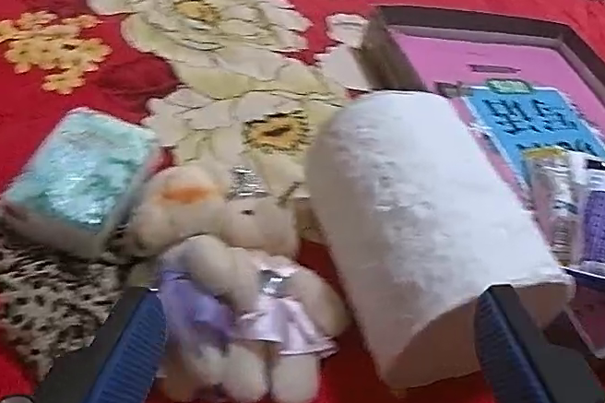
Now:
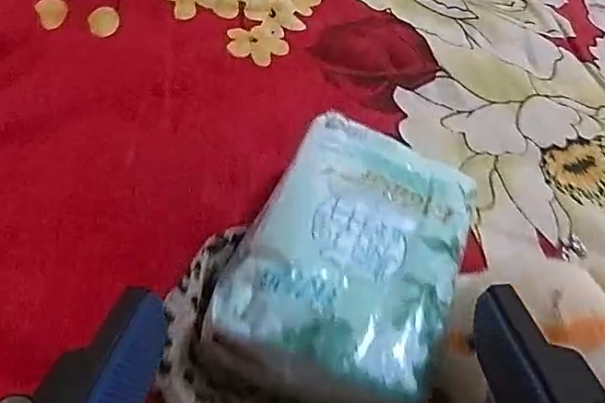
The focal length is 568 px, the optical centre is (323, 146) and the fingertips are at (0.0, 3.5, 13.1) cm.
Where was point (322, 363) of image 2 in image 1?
[44, 211]
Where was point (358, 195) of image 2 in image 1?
[78, 141]
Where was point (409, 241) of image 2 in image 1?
[99, 159]
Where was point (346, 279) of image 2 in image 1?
[59, 175]
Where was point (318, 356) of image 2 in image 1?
[42, 208]
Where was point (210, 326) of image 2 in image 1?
[1, 203]
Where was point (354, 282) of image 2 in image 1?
[63, 176]
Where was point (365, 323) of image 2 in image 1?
[65, 192]
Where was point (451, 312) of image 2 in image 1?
[124, 194]
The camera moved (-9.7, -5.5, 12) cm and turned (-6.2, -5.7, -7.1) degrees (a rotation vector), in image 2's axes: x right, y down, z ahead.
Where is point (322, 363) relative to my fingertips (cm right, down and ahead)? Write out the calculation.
In image 1: (44, 211)
Lens distortion: large, but it mostly cancels out here
Corrected for the turn = (44, 211) rotated by (6.2, 5.7, 7.1) degrees = (110, 118)
Shift in y = 118 − 363 = -245 px
Pixels from centre = 118 − 146 = -28 px
Depth = (focal length × move down − pixels from centre × move ahead) / shift = (568 × (-5.5) − (-28) × 12) / (-245) = (-3124 − (-336)) / (-245) = -2788 / (-245) = 11.4 cm
Right of the camera ≈ 0.0 cm
Down from the camera ≈ 4.6 cm
Offset = (right, down, depth) − fingertips = (0.0, 4.6, 11.4) − (0.0, 3.5, 13.1) = (0.0, 1.1, -1.7) cm
Is that point where the fingertips would close? yes
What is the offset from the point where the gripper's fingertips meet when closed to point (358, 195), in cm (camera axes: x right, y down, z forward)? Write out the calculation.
In image 1: (78, 141)
Lens distortion: too large to triangulate
Depth by eye ≈ 14.0 cm
Right of the camera = (x − centre x) × depth / focal length = (358 − 323) × 14.0 / 568 = 0.9 cm
Down from the camera = (y − centre y) × depth / focal length = (195 − 146) × 14.0 / 568 = 1.2 cm
Offset = (right, down, depth) − fingertips = (0.9, 1.2, 14.0) − (0.0, 3.5, 13.1) = (0.9, -2.3, 0.9) cm
Is that point where the fingertips would close? no
